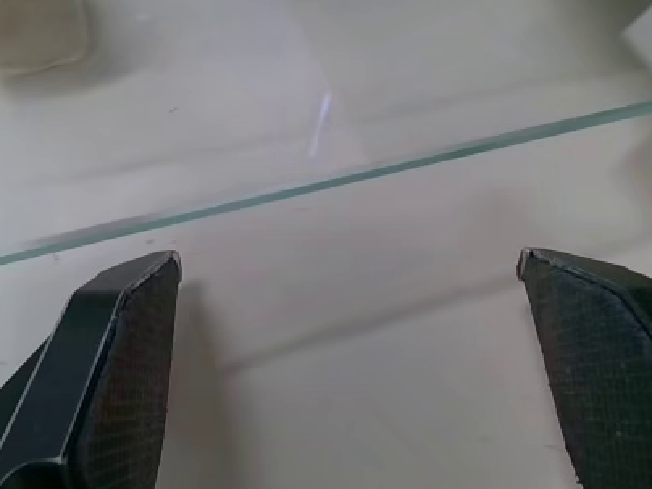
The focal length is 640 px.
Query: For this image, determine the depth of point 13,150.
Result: It's roughly 0.114 m from the lens.
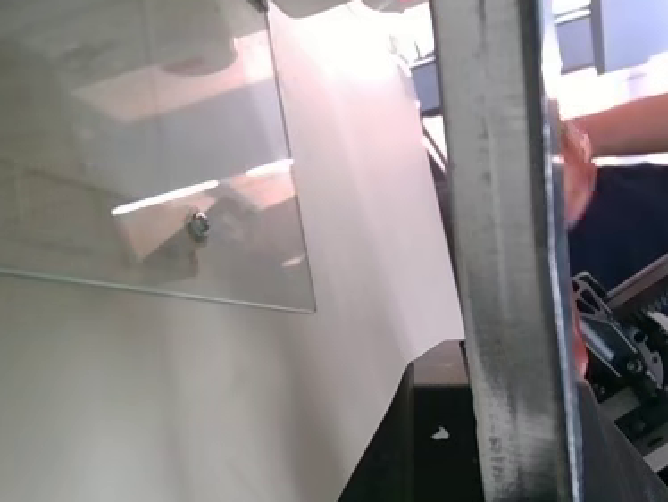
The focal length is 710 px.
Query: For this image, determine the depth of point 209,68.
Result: It's roughly 0.290 m from the lens.
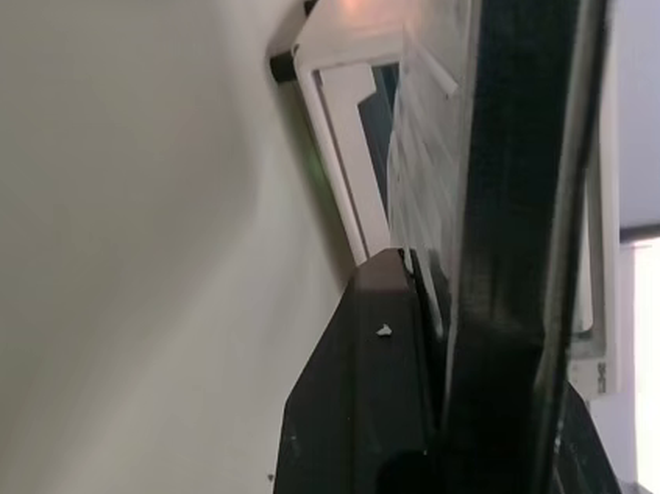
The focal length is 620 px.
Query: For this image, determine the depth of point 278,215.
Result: It's roughly 0.338 m from the lens.
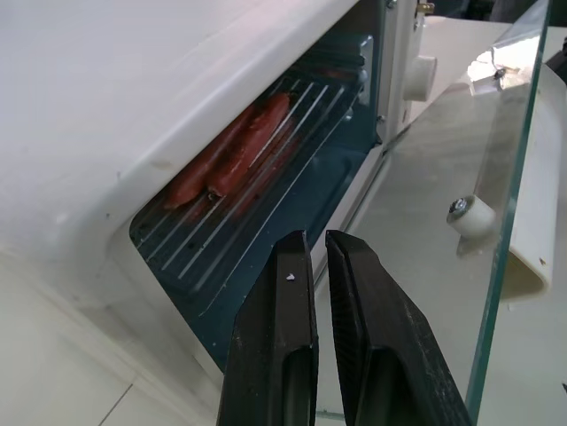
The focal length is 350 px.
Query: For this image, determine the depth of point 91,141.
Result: It's roughly 0.081 m from the lens.
